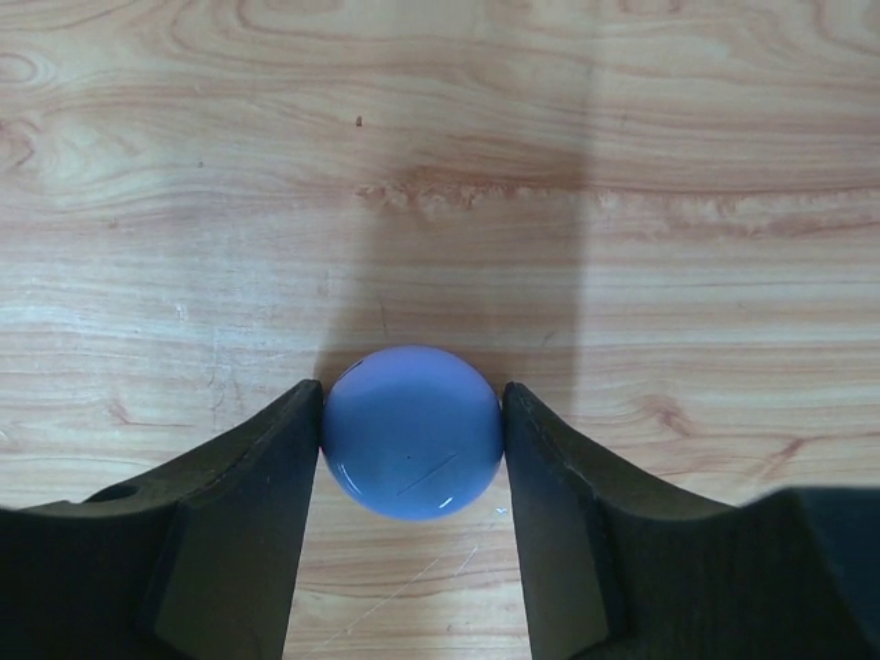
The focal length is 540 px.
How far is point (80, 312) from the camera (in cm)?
14.6
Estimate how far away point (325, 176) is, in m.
0.133
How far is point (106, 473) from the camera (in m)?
0.164
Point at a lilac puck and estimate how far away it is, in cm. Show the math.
Location: (414, 439)
Opposite edges: (412, 347), (412, 519)
Apparent size = 519 - 347 = 172 px
Physical size ≈ 4.6 cm
Distance = focal length * physical size / apparent size = 540 * 4.6 / 172 = 14.4 cm
